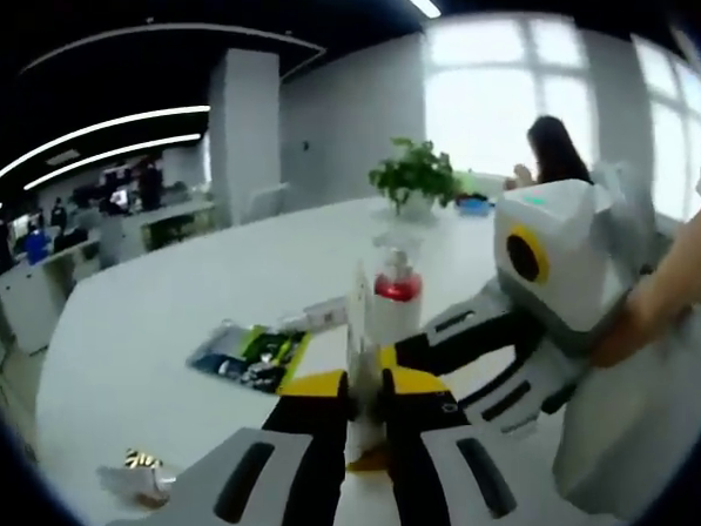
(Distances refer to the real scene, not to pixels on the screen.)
Operator: How long would a straight line from the point at column 417, row 45 to the point at column 438, row 69 be?
Robot: 0.42 m
Operator: How long would a straight line from the point at column 457, row 206 to the point at column 370, row 224 be?
Robot: 0.58 m
Operator: How long would a straight line from the point at column 226, row 331 to the point at column 565, row 255 be?
Robot: 0.41 m
Operator: Which is further into the scene, the point at column 565, row 255 or the point at column 457, row 206?
Robot: the point at column 457, row 206
Operator: How far back from the lens is the point at column 417, row 45?
Robot: 1.82 m
Operator: Depth of the point at column 370, row 224 from the viewer?
Robot: 0.94 m
Operator: Which is nearer in depth, the point at column 324, row 179 or the point at column 438, row 69?
Robot: the point at column 438, row 69
Operator: What's the distance to the point at column 226, row 331 from the camera position?
Robot: 0.35 m
